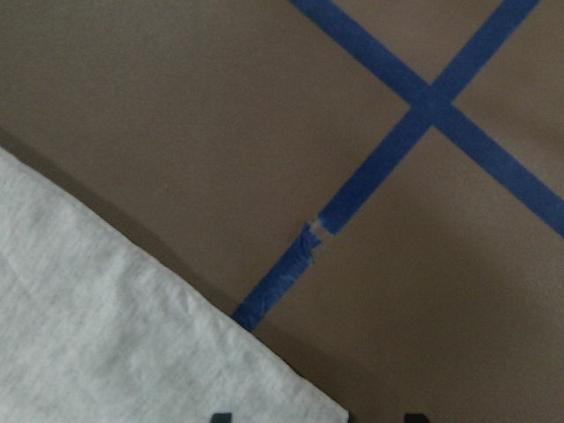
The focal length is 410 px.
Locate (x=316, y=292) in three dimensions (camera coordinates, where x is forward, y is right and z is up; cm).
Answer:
(15.5, 1.3, -3.1)

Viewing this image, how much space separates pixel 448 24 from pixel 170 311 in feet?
0.49

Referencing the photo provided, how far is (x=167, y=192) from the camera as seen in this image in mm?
157

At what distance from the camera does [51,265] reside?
161mm

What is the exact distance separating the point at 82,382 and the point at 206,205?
0.09 meters

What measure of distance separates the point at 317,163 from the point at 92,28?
0.10 meters

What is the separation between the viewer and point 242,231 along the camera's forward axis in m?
0.16

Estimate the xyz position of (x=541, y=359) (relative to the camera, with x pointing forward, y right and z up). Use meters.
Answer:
(0.150, 0.096, -0.055)

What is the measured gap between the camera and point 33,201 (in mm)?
161

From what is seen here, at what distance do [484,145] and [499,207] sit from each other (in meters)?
0.02

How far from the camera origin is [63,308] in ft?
0.53

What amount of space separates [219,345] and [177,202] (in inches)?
2.26

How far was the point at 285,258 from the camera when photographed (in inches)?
6.10

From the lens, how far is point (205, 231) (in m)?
0.16

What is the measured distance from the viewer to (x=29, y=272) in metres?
0.16

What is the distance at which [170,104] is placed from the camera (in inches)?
6.14

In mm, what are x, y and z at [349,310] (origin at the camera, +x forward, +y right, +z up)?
(154, 25, -38)

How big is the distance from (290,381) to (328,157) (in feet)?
0.28
